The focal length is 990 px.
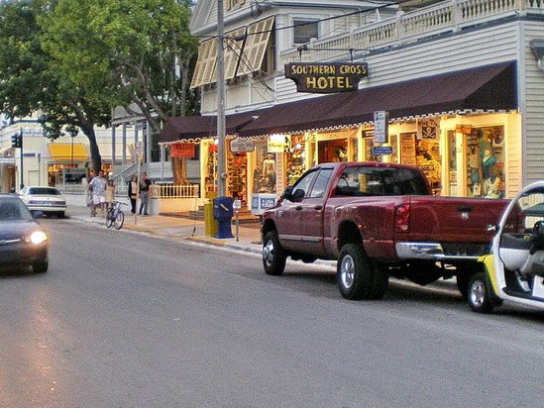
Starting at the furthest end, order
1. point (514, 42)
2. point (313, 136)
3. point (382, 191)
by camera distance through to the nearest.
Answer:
point (313, 136), point (514, 42), point (382, 191)

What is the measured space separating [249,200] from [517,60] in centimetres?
1771

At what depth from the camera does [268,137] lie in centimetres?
3192

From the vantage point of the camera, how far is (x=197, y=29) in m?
40.9

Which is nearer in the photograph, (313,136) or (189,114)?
(313,136)

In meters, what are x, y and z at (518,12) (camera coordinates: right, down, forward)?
(5.06, -3.94, 20.39)

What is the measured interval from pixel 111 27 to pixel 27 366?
2946 centimetres

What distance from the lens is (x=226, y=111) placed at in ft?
126

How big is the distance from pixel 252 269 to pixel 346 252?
4.94 m

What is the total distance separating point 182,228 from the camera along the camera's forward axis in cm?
3322

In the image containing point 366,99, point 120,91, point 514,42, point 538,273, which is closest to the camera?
point 538,273

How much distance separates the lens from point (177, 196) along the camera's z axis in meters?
43.1

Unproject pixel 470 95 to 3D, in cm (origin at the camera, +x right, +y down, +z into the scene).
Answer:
(401, -220, 2019)

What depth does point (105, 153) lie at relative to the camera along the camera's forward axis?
231 ft

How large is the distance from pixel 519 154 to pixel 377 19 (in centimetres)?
1304

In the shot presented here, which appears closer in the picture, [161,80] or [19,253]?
[19,253]

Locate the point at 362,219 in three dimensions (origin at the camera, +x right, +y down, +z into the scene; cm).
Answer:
(128, 21, 1421)

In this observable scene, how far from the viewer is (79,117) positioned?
52266 mm

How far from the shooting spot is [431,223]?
44.3 feet

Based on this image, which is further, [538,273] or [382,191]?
[382,191]

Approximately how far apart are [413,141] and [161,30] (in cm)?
1766

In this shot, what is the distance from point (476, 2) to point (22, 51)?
3342 cm

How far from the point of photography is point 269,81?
34659 mm
